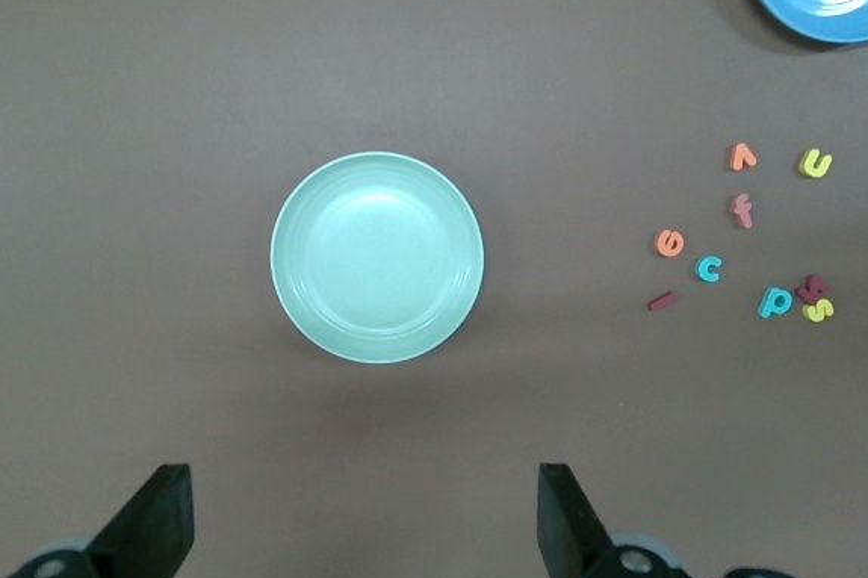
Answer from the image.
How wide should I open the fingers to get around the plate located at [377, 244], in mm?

approximately 197 mm

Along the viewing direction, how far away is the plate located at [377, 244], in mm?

approximately 559 mm

